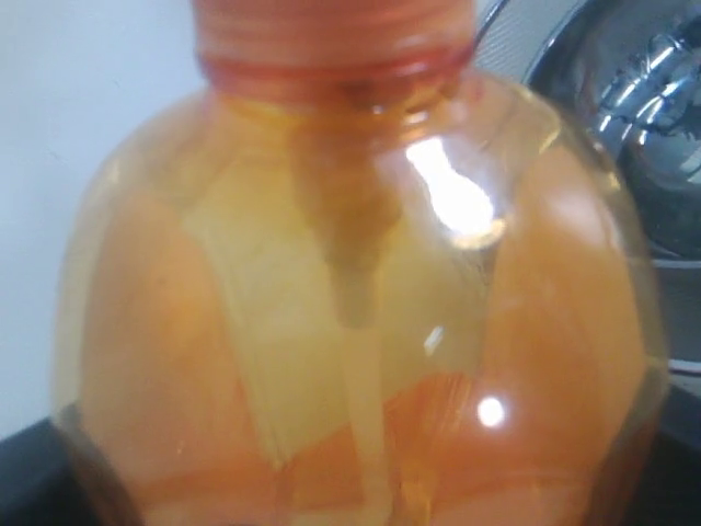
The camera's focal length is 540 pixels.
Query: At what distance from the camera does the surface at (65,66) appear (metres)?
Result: 0.34 m
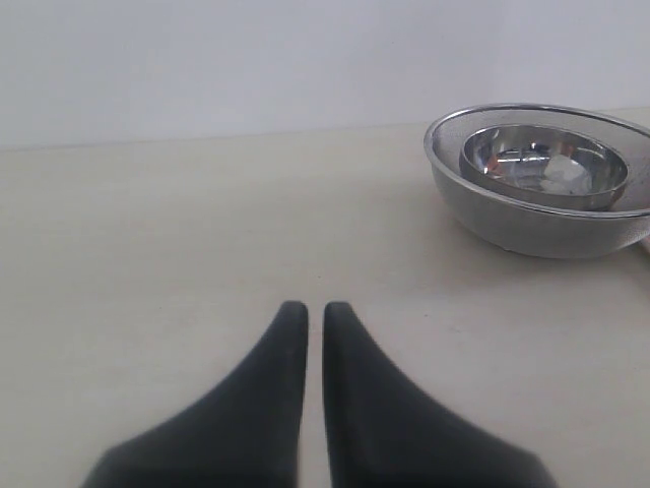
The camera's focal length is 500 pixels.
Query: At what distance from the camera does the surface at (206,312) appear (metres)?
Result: 0.39 m
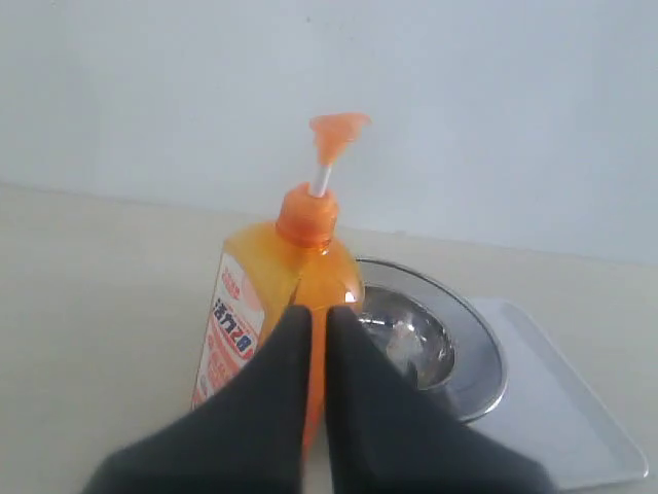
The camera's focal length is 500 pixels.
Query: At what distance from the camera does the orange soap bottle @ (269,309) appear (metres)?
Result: 0.29 m
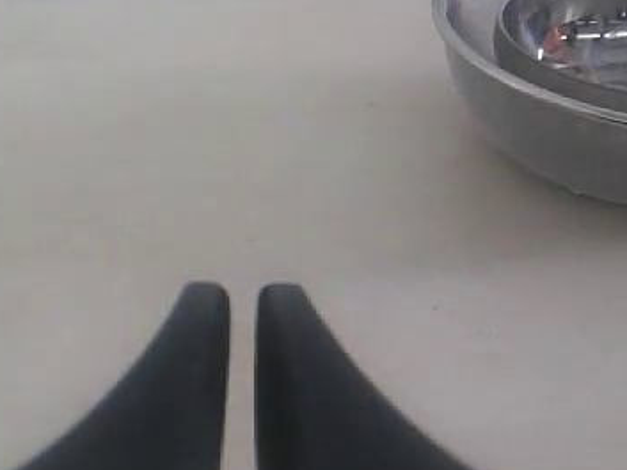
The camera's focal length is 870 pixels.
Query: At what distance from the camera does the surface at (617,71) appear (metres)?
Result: 0.49 m
